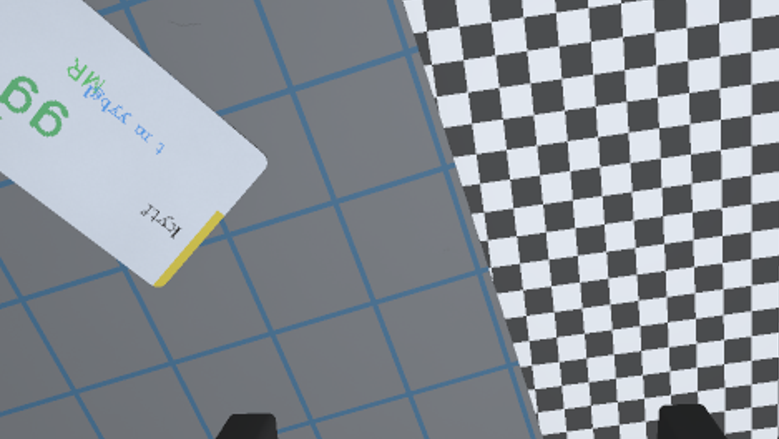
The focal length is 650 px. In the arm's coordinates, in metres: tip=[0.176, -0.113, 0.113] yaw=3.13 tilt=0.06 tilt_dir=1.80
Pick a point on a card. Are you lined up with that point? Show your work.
Card: at (108, 128)
Where the gripper would land: (459, 248)
Gap right in the image ≈ -0.096 m
Gap up in the image ≈ 0.038 m
Image right, in the arm's axes = (cos(yaw), sin(yaw)) = (cos(3.13), sin(3.13)) = (-1.000, 0.012)
Image up, in the arm's axes = (-sin(yaw), cos(yaw)) = (-0.012, -1.000)
Move = gap right × image right + gap up × image up = -0.096 × (-1.000, 0.012) + 0.038 × (-0.012, -1.000) = (0.096, -0.039) m
Target = tip + move = (0.176, -0.113) + (0.096, -0.039) = (0.272, -0.152) m
Length of the move = √(0.096² + (-0.039)²) = 0.104 m
Lined up (within 0.02 m)? 0.104 ≥ 0.02, so no
